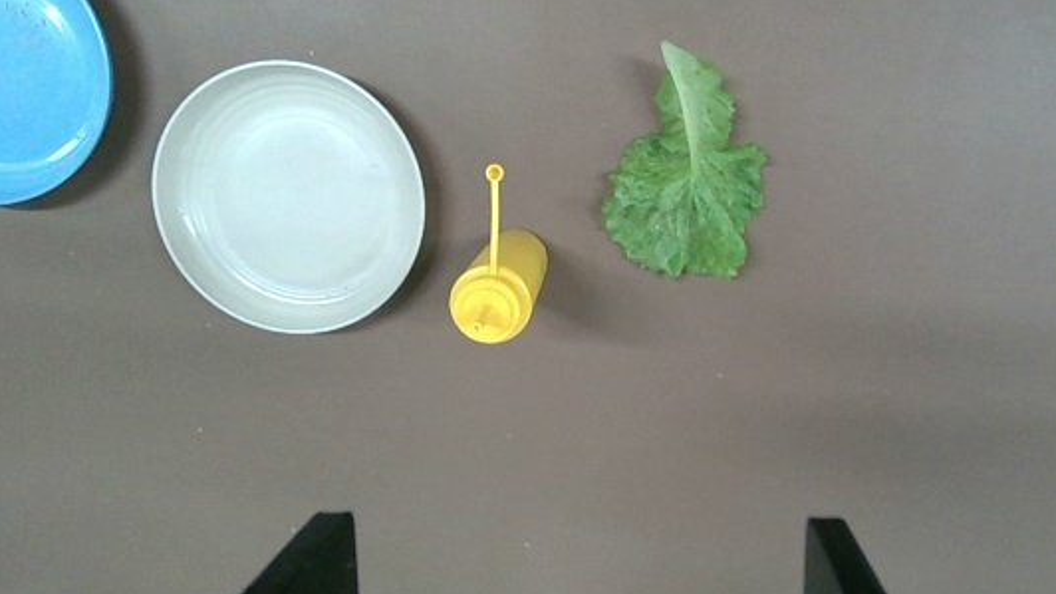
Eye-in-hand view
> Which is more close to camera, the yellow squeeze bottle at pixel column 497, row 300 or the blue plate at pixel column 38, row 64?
the yellow squeeze bottle
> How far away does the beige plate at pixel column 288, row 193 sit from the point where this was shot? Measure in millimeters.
573 mm
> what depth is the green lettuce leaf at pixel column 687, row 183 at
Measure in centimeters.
55 cm
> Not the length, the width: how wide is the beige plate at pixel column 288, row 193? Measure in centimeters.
20 cm
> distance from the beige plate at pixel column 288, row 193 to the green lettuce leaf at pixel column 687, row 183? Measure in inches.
12 in
